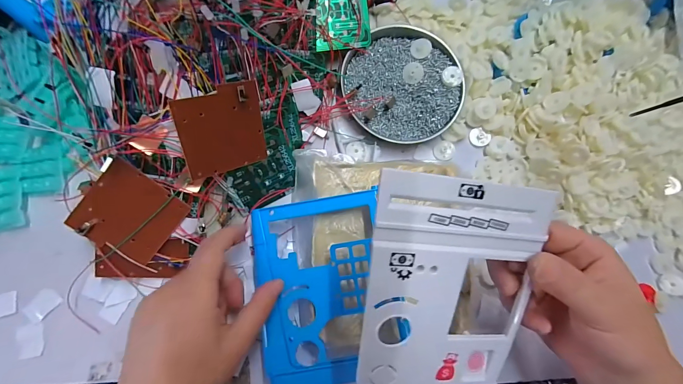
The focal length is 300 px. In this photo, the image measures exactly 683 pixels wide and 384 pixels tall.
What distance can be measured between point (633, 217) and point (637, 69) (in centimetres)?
16.6

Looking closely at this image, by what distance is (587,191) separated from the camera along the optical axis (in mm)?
321

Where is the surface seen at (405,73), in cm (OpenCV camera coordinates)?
(7.3, -13.6, 34.0)

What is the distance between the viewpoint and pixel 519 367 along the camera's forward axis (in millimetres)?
307

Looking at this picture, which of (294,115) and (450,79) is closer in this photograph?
(294,115)

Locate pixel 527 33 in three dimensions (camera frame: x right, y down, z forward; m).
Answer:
(0.207, -0.177, 0.330)

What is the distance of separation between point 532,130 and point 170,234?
38.8 cm

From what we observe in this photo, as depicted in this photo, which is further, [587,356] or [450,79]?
[450,79]

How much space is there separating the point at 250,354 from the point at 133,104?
9.92 inches

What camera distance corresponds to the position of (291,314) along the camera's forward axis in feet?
0.86

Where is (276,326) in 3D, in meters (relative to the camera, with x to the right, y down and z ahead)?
(-0.058, 0.119, 0.260)

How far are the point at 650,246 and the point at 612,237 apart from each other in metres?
0.07

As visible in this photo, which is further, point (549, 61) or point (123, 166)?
point (549, 61)

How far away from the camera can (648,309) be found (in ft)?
0.61

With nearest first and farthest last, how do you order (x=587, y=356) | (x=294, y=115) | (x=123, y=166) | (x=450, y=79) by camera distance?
(x=587, y=356) → (x=123, y=166) → (x=294, y=115) → (x=450, y=79)

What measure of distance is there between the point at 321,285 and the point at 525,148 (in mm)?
273

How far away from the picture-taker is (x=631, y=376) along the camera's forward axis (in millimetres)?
192

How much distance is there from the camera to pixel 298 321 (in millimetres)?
261

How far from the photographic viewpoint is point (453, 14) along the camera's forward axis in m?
0.36

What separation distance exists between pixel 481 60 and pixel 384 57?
108 millimetres

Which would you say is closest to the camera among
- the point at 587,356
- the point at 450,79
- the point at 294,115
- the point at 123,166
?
the point at 587,356

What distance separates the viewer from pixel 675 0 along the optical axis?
1.015 ft

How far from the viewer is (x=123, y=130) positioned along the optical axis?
24.3 centimetres
